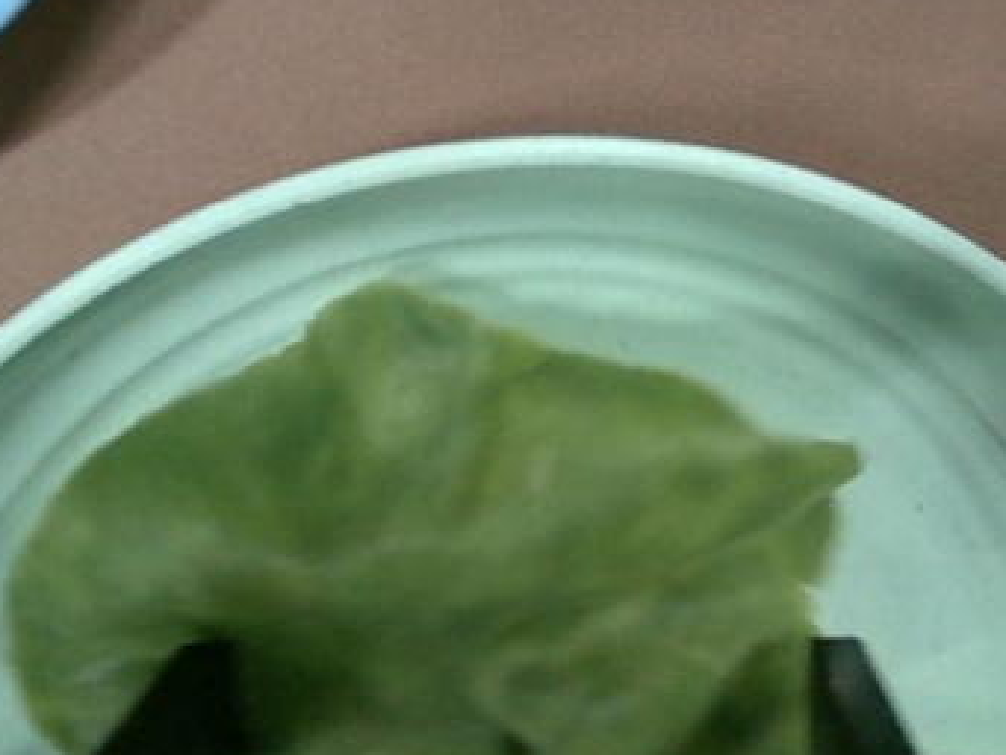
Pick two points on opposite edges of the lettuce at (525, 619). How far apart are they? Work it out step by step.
Actual size ≈ 9.9 cm
Endpoints: (10, 619), (809, 619)
Size in pixels = 809 − 10 = 799 px
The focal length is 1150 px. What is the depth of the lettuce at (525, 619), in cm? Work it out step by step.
Distance = focal length × actual size / size in pixels = 1150 × 9.9 / 799 = 14.2 cm
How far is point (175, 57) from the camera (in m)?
0.144
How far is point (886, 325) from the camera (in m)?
0.150
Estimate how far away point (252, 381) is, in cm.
13.9
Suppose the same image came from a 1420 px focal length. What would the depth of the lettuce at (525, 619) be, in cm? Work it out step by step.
Distance = focal length × actual size / size in pixels = 1420 × 9.9 / 799 = 17.6 cm
